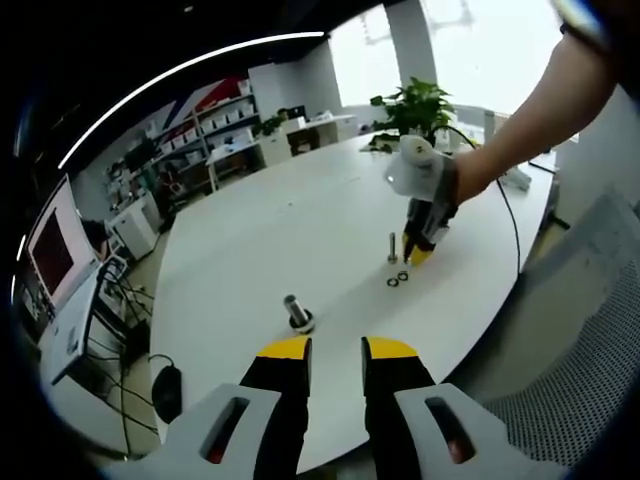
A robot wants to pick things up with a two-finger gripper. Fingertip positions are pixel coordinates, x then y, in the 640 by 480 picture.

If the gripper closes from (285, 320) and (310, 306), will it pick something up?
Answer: Yes

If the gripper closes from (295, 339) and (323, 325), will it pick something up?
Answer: No

